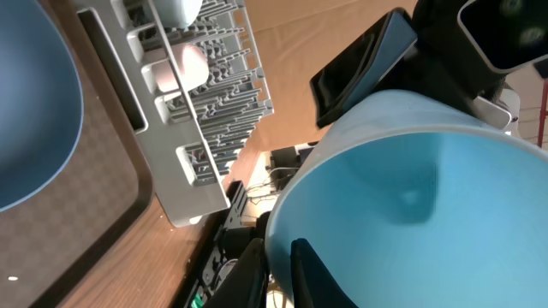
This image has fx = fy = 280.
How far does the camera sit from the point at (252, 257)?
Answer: Approximately 79 millimeters
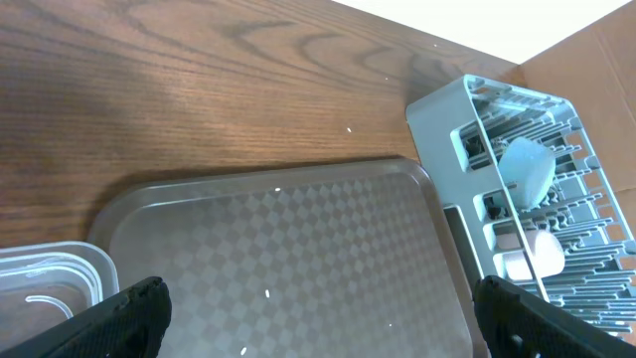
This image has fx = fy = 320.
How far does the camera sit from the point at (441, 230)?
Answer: Approximately 455 millimeters
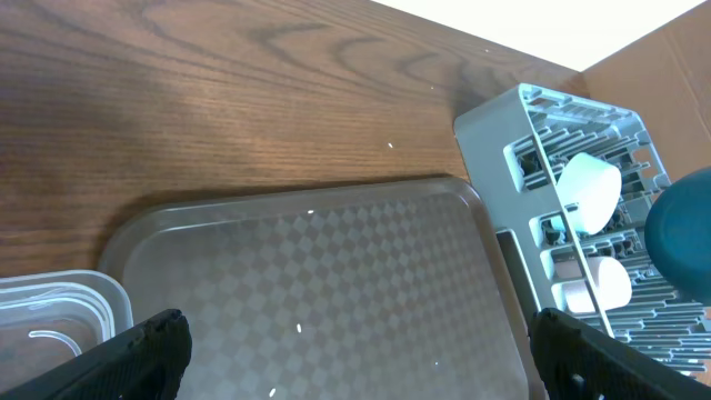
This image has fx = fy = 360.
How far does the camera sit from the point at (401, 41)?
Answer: Approximately 511 millimeters
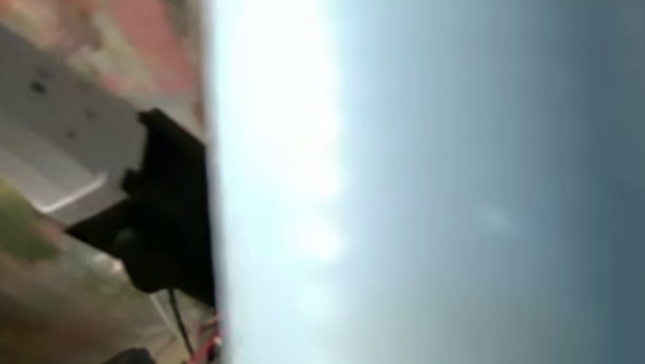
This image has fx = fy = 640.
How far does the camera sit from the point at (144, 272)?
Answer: Approximately 427 millimeters
